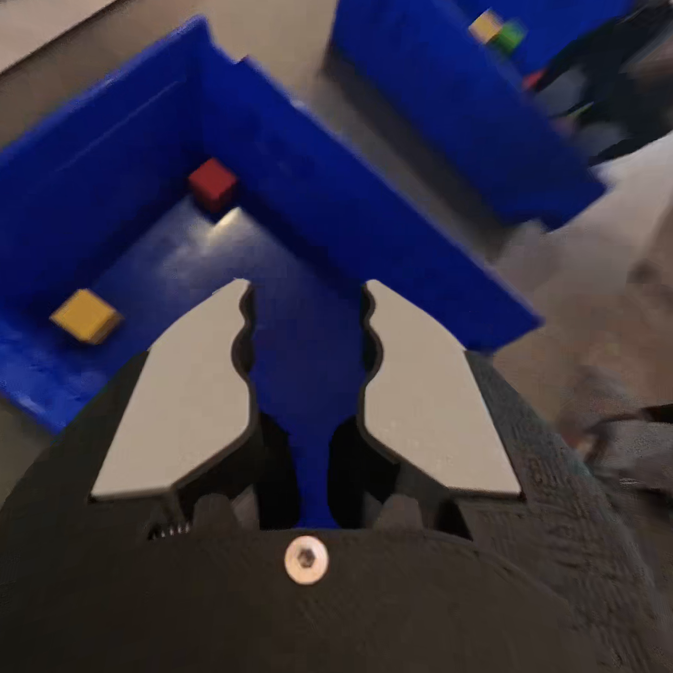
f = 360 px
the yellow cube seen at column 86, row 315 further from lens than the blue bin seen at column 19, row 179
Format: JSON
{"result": true}
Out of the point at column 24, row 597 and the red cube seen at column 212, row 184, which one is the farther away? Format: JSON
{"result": "red cube seen at column 212, row 184"}
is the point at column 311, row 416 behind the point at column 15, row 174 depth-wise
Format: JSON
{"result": true}
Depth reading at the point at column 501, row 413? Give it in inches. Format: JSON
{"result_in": 3.1}
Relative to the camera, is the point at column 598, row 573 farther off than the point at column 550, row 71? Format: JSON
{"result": false}
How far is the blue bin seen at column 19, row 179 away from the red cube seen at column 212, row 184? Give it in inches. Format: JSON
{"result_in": 4.7}
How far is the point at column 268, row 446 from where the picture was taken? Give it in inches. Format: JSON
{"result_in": 10.7}
